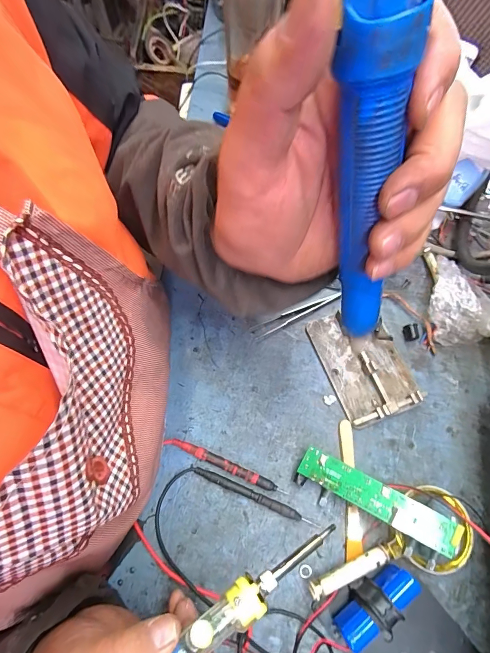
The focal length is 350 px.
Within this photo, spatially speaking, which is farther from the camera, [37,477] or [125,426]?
[125,426]

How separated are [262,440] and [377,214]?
0.22 m

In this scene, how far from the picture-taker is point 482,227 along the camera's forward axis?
43.0 centimetres

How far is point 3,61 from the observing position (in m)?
0.19

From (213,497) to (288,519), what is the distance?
69mm

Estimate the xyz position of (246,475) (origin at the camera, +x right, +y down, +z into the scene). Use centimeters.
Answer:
(0.2, 13.5, 29.4)

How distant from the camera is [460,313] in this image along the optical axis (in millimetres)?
339

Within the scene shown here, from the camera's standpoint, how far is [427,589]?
25.7cm

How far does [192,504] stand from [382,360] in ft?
0.76

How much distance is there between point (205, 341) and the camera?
36.2cm

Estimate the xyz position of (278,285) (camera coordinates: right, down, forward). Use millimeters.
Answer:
(23, -24, 238)

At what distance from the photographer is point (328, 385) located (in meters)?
0.34

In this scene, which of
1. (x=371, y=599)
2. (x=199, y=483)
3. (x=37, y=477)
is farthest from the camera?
(x=199, y=483)

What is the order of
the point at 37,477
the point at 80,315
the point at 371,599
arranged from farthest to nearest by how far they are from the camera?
the point at 371,599 > the point at 80,315 > the point at 37,477

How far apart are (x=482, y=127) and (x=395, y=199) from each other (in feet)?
0.95

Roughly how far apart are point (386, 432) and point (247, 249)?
232mm

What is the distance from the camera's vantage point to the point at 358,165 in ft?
0.53

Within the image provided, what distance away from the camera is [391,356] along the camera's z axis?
0.35 metres

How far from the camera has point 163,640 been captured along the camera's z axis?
17.1cm

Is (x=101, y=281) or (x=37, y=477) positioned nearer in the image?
(x=37, y=477)

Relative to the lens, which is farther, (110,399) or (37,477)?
(110,399)

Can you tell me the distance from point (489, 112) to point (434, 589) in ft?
1.40

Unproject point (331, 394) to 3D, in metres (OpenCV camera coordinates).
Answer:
(0.087, 0.071, 0.336)
